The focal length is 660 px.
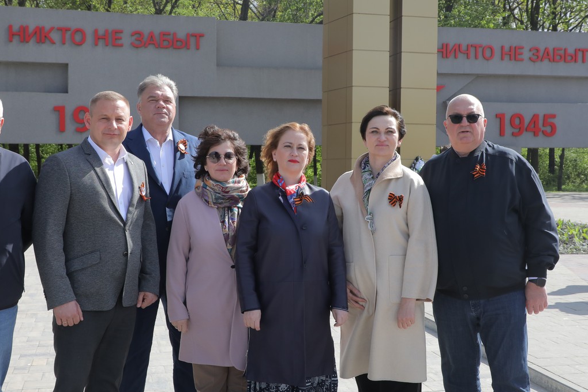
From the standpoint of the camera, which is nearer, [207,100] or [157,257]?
[157,257]

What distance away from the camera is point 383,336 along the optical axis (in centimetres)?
351

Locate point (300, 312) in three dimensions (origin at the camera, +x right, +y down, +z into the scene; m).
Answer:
(0.04, 0.62, 3.49)

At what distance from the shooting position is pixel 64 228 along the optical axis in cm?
333

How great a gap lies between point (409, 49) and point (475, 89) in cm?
1028

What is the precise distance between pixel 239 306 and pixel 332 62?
863 centimetres

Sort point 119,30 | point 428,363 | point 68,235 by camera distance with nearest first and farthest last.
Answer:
point 68,235 < point 428,363 < point 119,30

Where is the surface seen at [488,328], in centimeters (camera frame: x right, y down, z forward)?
(107, 73, 361)

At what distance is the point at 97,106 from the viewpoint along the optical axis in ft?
11.5

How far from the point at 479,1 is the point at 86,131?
2539 centimetres

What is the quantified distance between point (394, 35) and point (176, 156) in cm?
810

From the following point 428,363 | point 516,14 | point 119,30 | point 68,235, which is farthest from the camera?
point 516,14

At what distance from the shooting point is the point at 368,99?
11.2m

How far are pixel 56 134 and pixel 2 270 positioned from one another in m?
14.8

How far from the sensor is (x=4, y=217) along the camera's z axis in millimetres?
3129

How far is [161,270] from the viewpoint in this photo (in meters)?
3.94

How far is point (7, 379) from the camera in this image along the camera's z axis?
17.6 feet

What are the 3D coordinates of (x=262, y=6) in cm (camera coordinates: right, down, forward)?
(-165, -992, 3452)

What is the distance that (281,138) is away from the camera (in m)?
3.64

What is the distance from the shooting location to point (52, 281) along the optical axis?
322 cm

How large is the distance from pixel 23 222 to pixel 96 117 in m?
0.65

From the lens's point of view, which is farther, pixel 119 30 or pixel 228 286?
pixel 119 30
